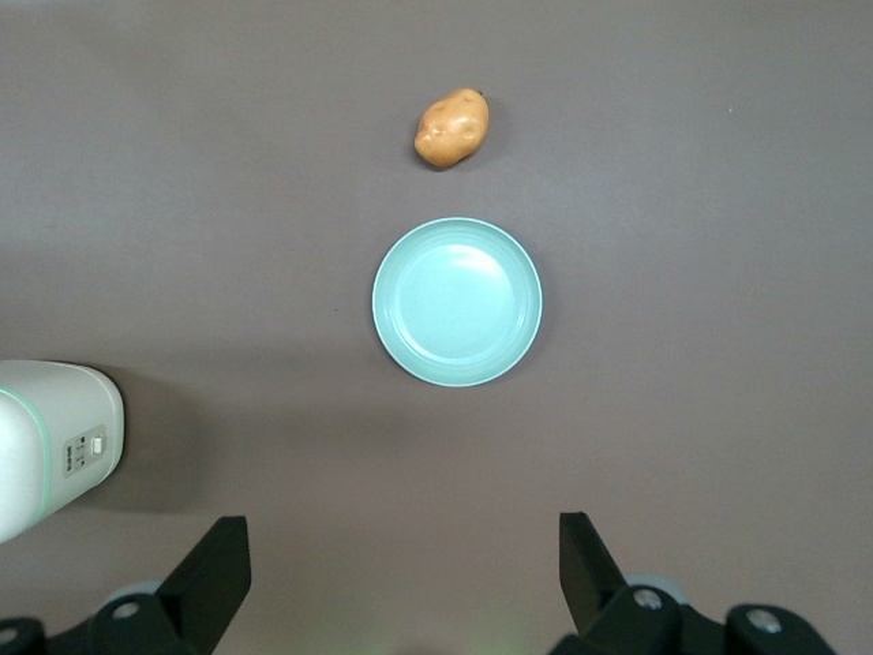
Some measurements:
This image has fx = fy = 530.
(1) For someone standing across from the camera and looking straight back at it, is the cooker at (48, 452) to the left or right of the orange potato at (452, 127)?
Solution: right
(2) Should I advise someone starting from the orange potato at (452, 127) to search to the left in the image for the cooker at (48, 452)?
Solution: yes
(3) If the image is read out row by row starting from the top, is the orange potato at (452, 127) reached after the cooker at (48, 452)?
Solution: no
